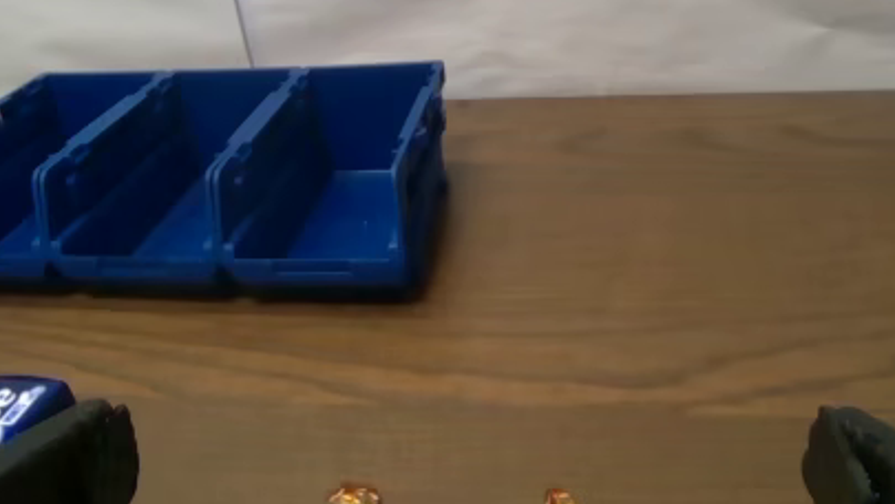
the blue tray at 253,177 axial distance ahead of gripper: 11 in
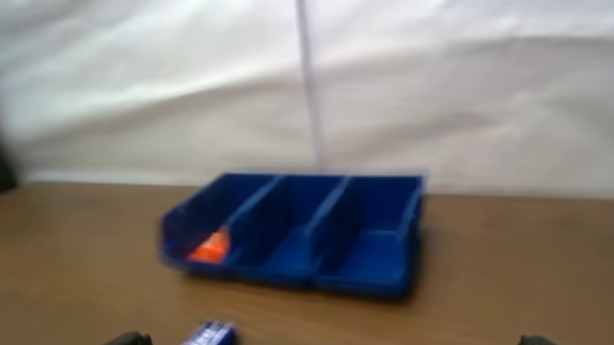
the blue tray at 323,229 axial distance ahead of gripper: 11 in
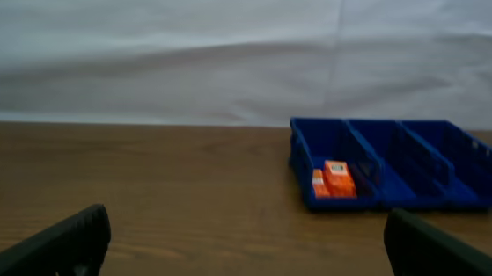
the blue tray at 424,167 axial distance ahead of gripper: 12 in
